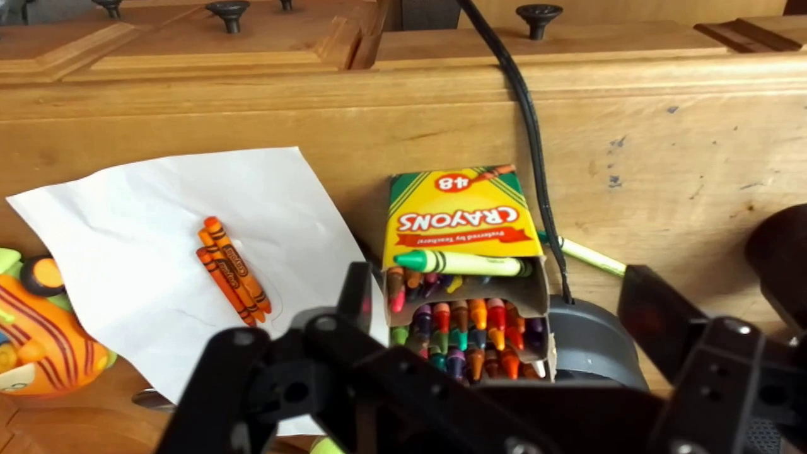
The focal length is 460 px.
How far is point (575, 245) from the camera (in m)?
0.305
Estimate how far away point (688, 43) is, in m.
0.285
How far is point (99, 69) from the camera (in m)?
0.286
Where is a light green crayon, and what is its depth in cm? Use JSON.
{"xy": [463, 263], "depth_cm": 20.7}
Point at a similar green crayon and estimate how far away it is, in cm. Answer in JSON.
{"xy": [589, 256], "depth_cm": 30.5}
